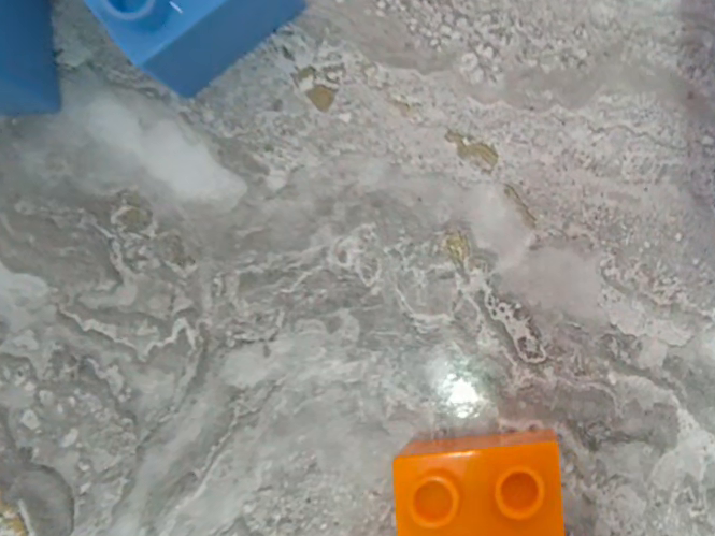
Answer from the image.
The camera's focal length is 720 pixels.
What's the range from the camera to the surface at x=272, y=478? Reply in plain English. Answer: The depth is 0.166 metres.
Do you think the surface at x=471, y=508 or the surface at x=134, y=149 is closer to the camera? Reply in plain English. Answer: The surface at x=471, y=508 is nearer the lens.
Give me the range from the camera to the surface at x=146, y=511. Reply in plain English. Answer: About 0.171 metres from the camera.
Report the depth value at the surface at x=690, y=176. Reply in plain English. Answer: Close to 0.149 metres.
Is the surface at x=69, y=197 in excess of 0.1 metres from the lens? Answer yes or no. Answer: Yes
